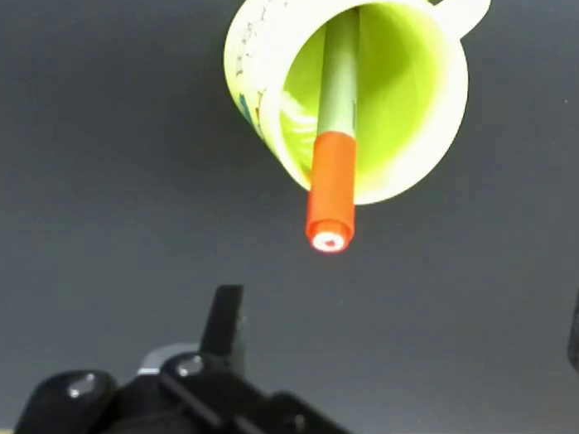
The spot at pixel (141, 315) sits 36.4 centimetres from the camera.
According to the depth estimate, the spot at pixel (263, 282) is 38.0 centimetres from the camera.
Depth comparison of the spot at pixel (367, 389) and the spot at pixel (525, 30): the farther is the spot at pixel (367, 389).
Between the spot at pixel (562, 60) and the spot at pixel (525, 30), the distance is 3.7 centimetres.
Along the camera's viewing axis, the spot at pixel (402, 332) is 43.2 centimetres out.
